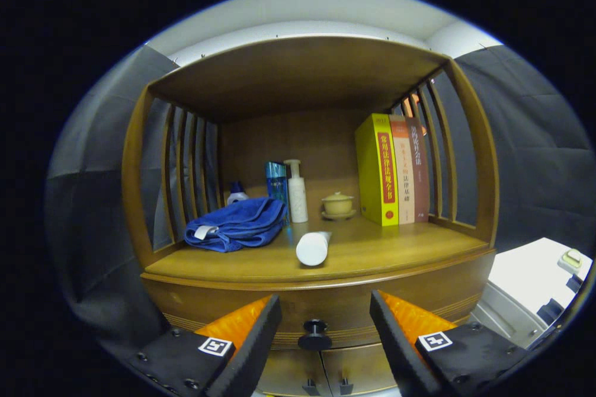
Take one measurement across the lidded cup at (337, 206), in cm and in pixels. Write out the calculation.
Actual size ≈ 8.3 cm
Edge pixels: (321, 206), (353, 206)
Size in pixels = 353 - 321 = 32 px
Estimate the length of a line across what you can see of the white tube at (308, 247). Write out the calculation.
Actual size ≈ 3.9 cm
Edge pixels: (296, 246), (327, 251)
Size in pixels = sqrt((327 - 296)^2 + (251 - 246)^2) = 31 px
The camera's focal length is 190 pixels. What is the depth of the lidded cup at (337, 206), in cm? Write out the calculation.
Depth = focal length * actual size / size in pixels = 190 * 8.3 / 32 = 49.3 cm
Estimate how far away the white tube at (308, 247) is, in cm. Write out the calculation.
Depth = focal length * actual size / size in pixels = 190 * 3.9 / 31 = 23.9 cm
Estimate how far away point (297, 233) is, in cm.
41.3
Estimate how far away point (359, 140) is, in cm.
48.3
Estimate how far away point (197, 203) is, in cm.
41.9
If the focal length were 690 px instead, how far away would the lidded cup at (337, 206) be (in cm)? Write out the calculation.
Depth = focal length * actual size / size in pixels = 690 * 8.3 / 32 = 179.0 cm
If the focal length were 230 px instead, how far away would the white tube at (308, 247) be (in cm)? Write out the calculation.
Depth = focal length * actual size / size in pixels = 230 * 3.9 / 31 = 28.9 cm
